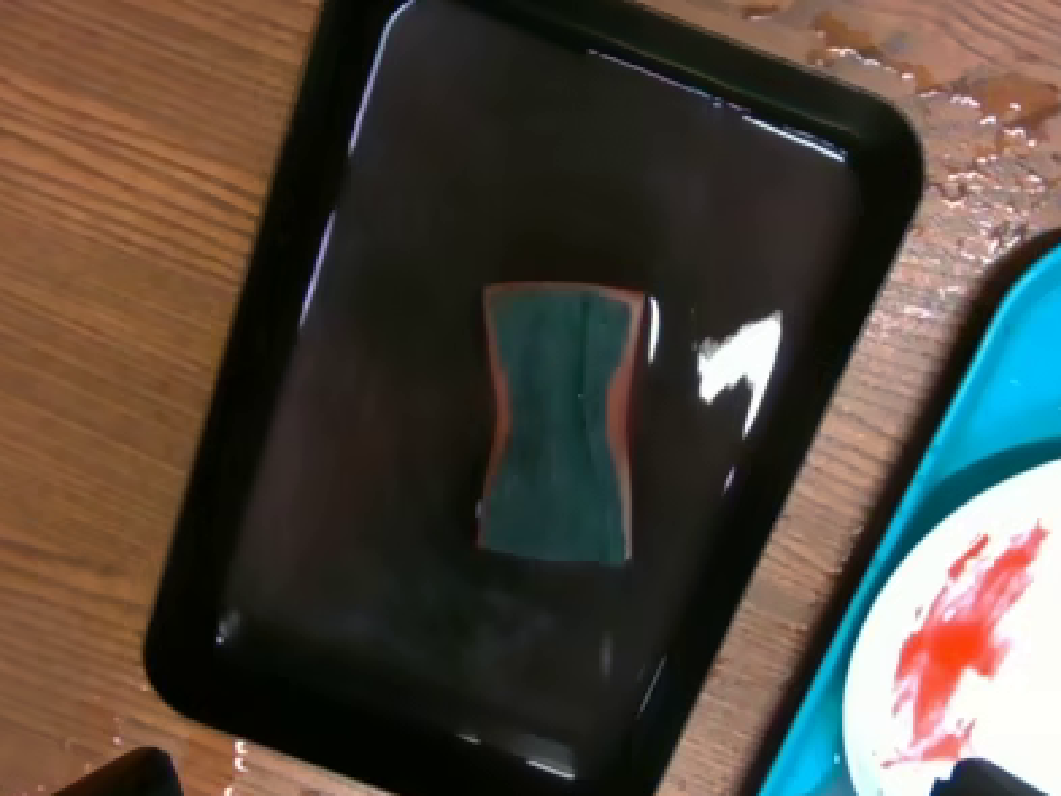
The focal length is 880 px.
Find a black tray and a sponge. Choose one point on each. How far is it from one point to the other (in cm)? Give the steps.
Black tray: at (535, 138), depth ≈ 29.6 cm
Sponge: at (560, 325), depth ≈ 28.0 cm
Difference across the image ≈ 6.7 cm
Depth difference = 29.6 − 28.0 = 1.6 cm
Total distance = √(difference across the image² + depth difference²) = √(6.7² + 1.6²) = 6.9 cm
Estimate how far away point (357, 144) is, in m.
0.298
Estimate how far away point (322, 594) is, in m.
0.336
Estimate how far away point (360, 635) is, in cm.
33.9
